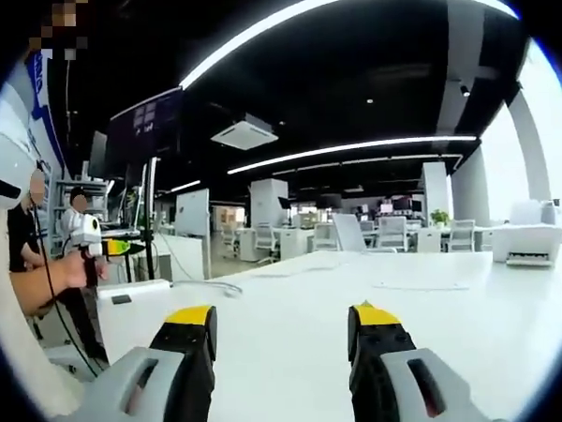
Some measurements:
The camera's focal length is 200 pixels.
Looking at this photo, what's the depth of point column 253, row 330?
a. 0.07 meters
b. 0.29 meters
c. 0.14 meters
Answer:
b
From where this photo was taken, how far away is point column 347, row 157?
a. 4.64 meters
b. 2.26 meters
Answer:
a
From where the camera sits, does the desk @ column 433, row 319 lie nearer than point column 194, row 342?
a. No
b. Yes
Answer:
a
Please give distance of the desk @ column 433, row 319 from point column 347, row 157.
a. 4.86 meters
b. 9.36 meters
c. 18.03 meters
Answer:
a
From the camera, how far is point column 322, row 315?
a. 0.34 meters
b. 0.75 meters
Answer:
a
